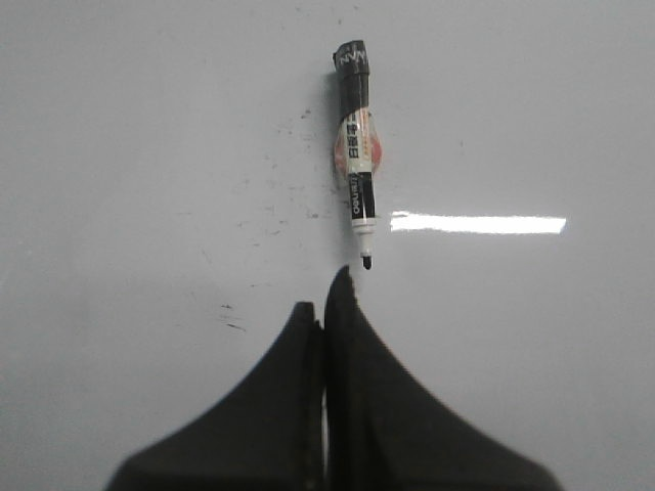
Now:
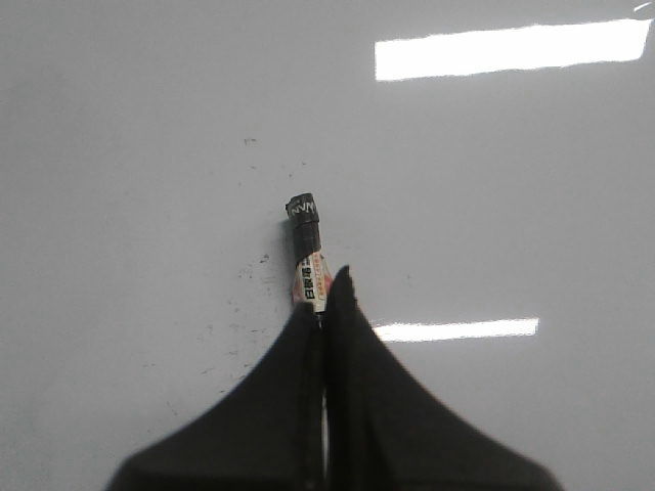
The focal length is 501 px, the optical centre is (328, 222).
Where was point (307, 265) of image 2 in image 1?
[353, 121]
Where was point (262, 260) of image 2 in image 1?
[303, 115]
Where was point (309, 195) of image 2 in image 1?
[361, 43]
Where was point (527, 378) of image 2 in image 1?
[575, 259]
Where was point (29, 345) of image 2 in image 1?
[63, 184]
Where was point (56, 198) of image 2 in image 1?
[85, 31]
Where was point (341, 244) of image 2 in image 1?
[391, 103]
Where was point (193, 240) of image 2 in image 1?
[231, 88]
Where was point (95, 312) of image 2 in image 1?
[129, 156]
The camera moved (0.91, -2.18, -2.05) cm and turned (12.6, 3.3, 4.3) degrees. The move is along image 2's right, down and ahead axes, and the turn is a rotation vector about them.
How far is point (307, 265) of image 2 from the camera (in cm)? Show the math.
Same point in image 1: (353, 121)
Lens distortion: small
Corrected for the turn = (353, 121) rotated by (-12.6, -3.3, -4.3) degrees = (320, 232)
Parallax in y = 232 - 265 = -33 px
Pixels from centre = 232 - 222 = 10 px
Depth = (focal length * move down - pixels from centre * move ahead) / parallax = (501 * (-2.18) - 10 * (-2.05)) / (-33) = (-1092.18 - (-20.5)) / (-33) = -1071.68 / (-33) = 32.5 cm
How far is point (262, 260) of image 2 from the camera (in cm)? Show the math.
Same point in image 1: (303, 115)
Lens distortion: small
Corrected for the turn = (303, 115) rotated by (-12.6, -3.3, -4.3) degrees = (271, 230)
Parallax in y = 230 - 260 = -30 px
Pixels from centre = 230 - 222 = 8 px
Depth = (focal length * move down - pixels from centre * move ahead) / parallax = (501 * (-2.18) - 8 * (-2.05)) / (-30) = (-1092.18 - (-16.4)) / (-30) = -1075.78 / (-30) = 35.9 cm
